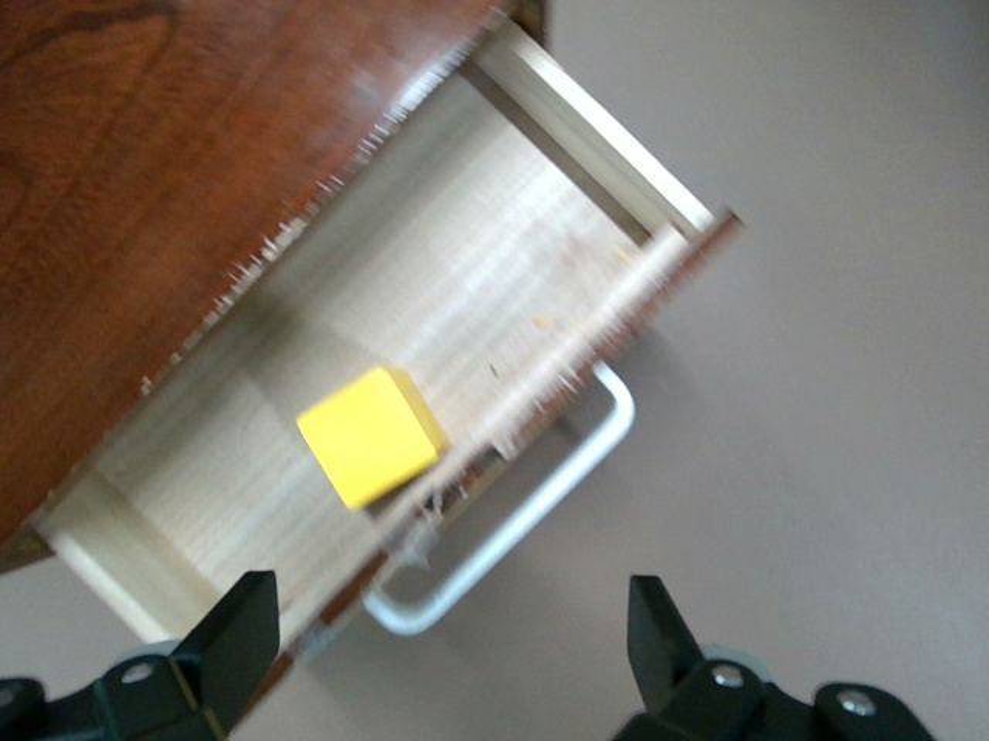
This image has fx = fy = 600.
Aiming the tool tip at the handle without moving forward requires 33 mm left and 70 mm down.
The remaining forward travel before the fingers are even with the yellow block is 113 mm.
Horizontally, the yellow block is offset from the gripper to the left.
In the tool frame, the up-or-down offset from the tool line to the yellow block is 19 mm up.
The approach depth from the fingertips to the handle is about 112 mm.
